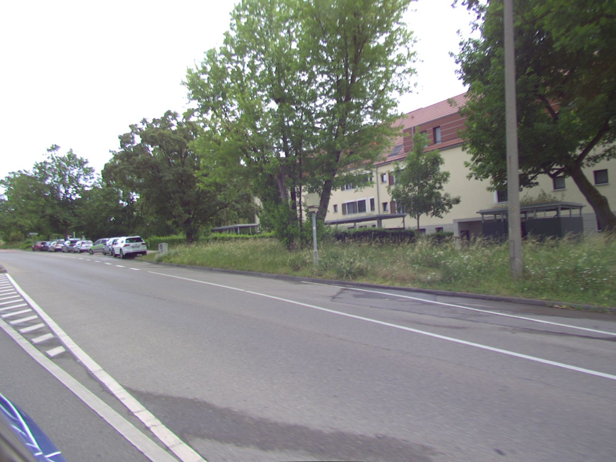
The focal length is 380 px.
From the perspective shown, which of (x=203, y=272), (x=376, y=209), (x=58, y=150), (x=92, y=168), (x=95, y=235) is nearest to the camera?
(x=203, y=272)

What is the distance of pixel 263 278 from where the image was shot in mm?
14669

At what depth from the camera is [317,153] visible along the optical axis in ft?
59.0

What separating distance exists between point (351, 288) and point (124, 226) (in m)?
58.1

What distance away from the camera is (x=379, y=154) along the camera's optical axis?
57.7 feet

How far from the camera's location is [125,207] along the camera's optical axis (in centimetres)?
7051

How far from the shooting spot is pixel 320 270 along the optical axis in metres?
13.4

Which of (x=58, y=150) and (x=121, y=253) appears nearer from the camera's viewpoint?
(x=121, y=253)

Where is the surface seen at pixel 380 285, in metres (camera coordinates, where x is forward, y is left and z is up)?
(10.77, -2.07, -1.50)

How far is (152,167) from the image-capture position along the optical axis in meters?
28.4

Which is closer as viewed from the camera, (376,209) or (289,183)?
(289,183)

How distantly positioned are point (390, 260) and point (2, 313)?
12368 mm

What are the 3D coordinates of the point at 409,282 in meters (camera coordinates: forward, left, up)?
(10.92, -2.92, -1.45)

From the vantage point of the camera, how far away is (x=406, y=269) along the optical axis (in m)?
11.4

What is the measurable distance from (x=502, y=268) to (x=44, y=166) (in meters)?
68.1

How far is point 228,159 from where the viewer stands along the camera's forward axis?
20.0 metres

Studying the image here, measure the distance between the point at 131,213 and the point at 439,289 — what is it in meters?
64.0

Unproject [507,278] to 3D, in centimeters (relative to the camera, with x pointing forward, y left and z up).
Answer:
(932, -495, -114)

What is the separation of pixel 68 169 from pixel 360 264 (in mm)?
64248

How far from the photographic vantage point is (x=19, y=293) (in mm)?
11656

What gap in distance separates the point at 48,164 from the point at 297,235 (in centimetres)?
5686

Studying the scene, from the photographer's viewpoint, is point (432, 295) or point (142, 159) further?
point (142, 159)

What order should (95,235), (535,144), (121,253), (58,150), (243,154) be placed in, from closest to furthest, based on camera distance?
1. (535,144)
2. (243,154)
3. (121,253)
4. (58,150)
5. (95,235)
